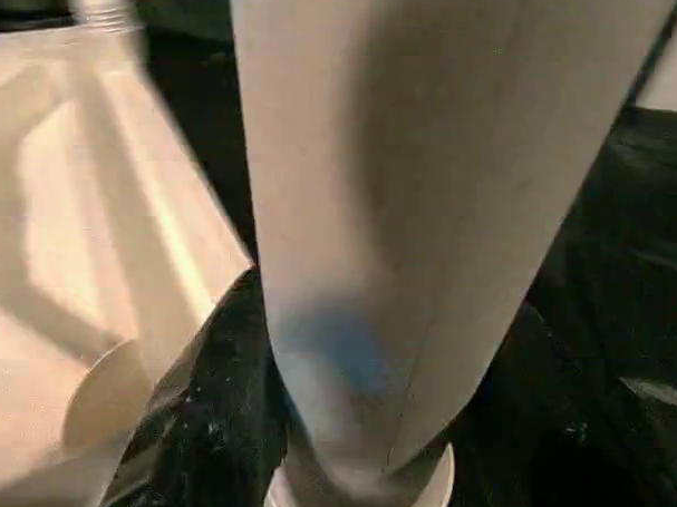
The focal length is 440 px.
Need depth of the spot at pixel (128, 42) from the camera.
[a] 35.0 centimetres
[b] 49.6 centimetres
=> [a]
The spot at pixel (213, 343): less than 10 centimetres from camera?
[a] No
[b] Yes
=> [b]
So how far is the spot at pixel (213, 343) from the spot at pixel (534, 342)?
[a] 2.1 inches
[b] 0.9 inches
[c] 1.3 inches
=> [a]
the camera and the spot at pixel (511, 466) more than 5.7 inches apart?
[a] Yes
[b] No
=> [b]
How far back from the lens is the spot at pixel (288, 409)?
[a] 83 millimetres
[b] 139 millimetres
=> [a]
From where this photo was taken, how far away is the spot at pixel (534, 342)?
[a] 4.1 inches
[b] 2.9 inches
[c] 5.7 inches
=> [b]
